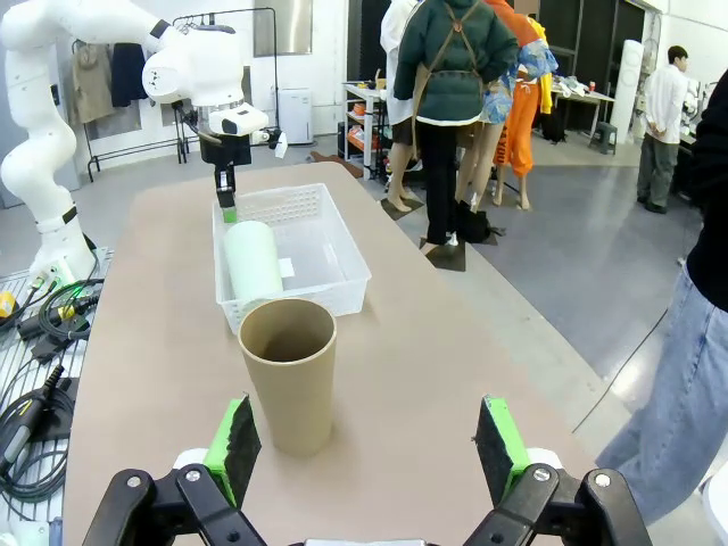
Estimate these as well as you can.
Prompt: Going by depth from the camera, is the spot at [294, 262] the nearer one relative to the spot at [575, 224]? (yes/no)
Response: yes

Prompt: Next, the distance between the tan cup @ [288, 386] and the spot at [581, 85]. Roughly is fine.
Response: 576 cm

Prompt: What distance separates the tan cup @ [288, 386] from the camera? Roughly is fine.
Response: 34 cm

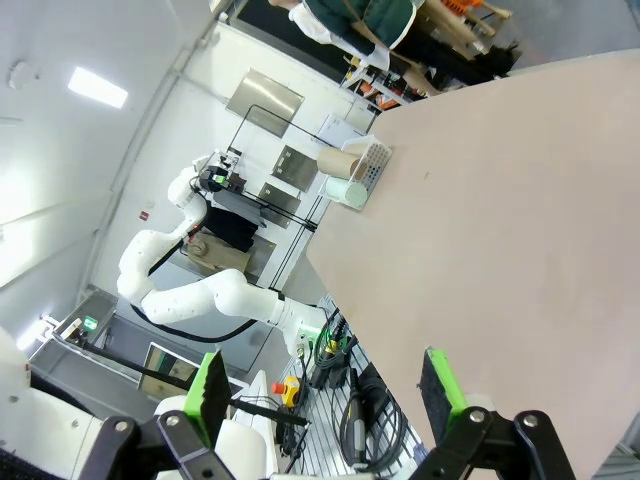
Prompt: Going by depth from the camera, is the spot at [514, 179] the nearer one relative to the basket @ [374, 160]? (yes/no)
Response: yes

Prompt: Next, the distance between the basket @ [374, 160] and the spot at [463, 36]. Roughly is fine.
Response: 191 cm

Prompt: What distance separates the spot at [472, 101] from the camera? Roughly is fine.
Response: 67 cm

